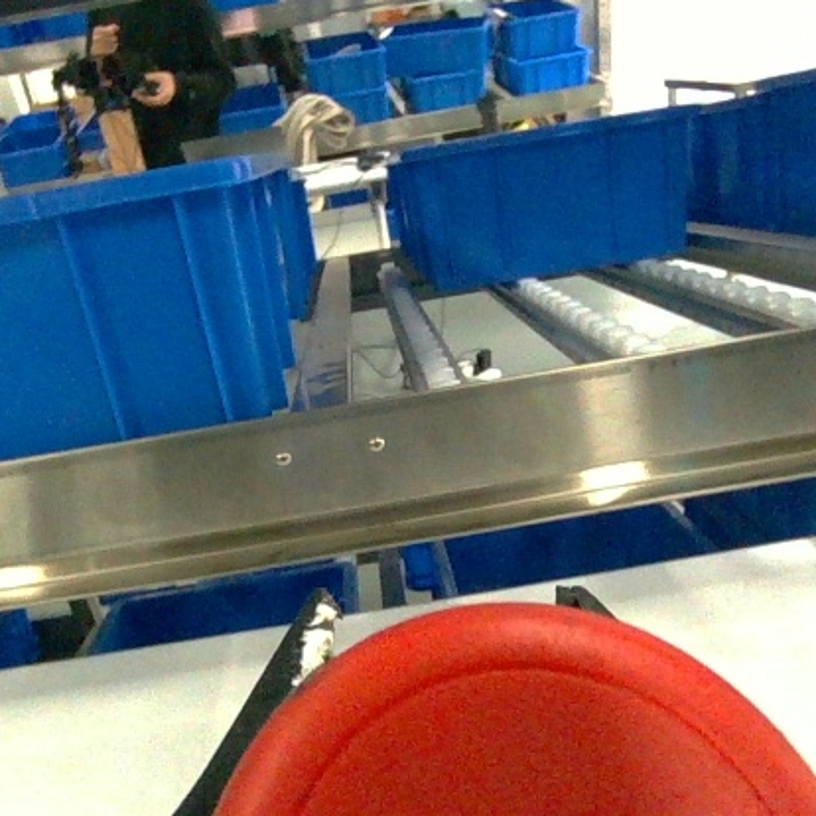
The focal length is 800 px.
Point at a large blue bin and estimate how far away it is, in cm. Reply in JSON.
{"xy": [572, 196], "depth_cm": 93.5}
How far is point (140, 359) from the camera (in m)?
0.475
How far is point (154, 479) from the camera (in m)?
0.481
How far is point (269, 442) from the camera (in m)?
0.479
